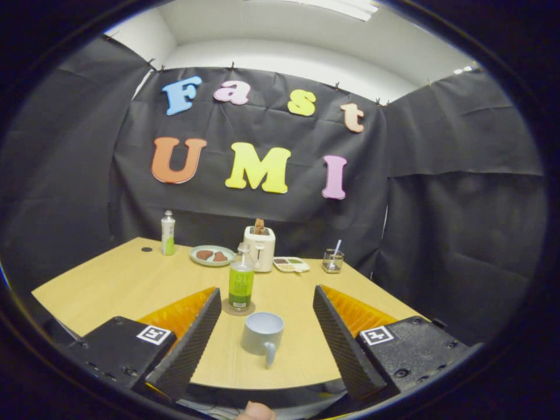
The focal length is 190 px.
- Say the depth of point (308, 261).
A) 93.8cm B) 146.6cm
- A
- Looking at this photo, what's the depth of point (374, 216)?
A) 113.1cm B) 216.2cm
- A
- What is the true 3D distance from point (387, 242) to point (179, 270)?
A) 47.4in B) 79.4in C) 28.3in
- A
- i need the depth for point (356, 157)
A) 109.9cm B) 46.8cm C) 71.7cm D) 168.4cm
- A
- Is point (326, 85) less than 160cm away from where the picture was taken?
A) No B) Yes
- B
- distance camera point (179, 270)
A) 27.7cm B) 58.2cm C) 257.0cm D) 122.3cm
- B
